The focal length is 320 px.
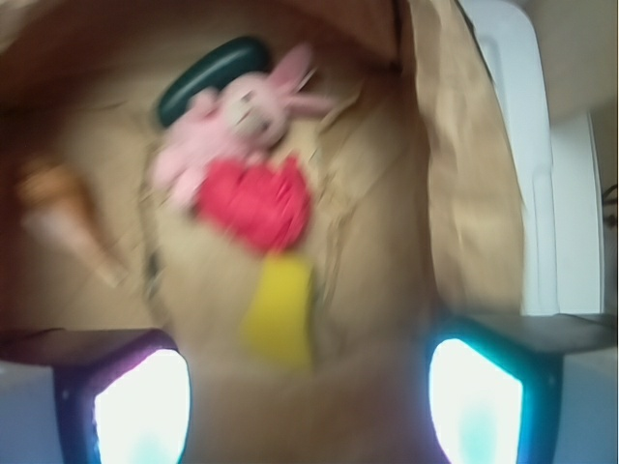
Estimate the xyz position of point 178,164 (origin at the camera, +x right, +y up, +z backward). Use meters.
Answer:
(-0.060, 0.037, -0.165)

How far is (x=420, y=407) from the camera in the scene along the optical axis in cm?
19.1

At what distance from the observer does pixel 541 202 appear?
0.609 feet

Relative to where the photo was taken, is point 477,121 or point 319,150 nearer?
point 477,121

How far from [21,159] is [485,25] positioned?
0.295 metres

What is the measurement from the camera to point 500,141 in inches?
3.30

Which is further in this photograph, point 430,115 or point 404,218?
point 404,218

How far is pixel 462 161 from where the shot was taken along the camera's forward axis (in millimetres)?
84

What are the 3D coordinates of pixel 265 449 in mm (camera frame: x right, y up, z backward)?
(-18, -131, -191)

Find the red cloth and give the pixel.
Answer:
[257,203]

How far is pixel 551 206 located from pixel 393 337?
12.8 centimetres

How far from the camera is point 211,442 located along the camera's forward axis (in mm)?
191

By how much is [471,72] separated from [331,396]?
0.181m

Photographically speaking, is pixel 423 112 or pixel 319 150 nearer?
pixel 423 112

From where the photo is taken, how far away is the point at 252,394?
0.191m

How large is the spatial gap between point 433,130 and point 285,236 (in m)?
0.085

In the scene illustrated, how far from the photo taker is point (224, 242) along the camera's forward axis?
0.190 meters

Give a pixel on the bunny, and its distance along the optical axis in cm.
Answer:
(241, 117), 15.8 cm

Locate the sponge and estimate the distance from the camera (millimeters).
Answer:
[280,307], 164 millimeters

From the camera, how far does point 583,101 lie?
0.493 ft
